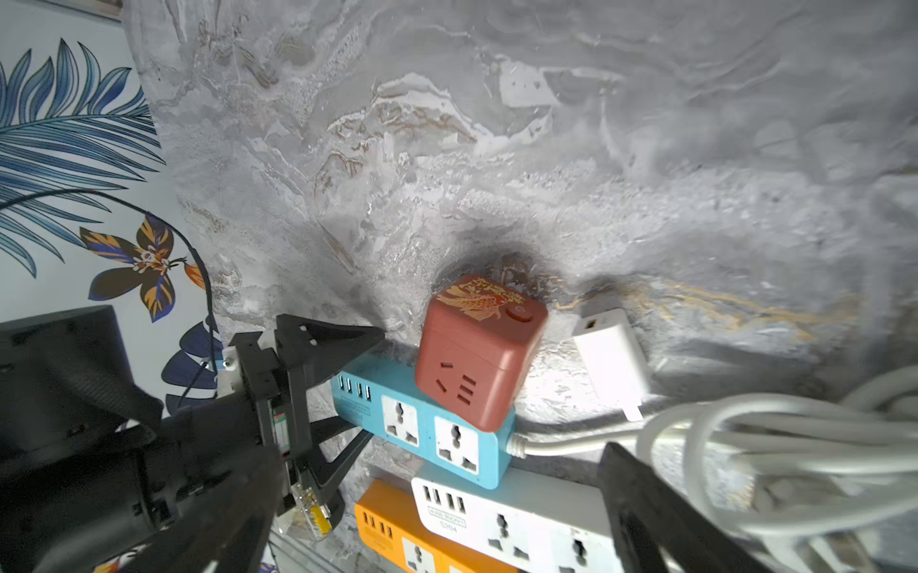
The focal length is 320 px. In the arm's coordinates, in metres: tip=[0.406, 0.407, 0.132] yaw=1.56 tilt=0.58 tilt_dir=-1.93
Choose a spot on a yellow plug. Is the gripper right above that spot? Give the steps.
Yellow plug: at (397, 535)
Going straight down, the gripper lands at: (529, 357)
Gap right in the picture ≈ -0.114 m
Gap up in the picture ≈ -0.211 m
Picture right, in the arm's axes = (cos(yaw), sin(yaw)) = (cos(1.56), sin(1.56)) = (0.011, 1.000)
Picture up, in the arm's axes = (-sin(yaw), cos(yaw)) = (-1.000, 0.011)
Move = gap right × picture right + gap up × picture up = -0.114 × (0.011, 1.000) + (-0.211) × (-1.000, 0.011) = (0.210, -0.116) m
New position = tip + move = (0.406, 0.407) + (0.210, -0.116) = (0.616, 0.291) m
Distance to move = √(0.210² + (-0.116)²) = 0.240 m
Lined up (within 0.02 m)? 0.240 ≥ 0.02, so no
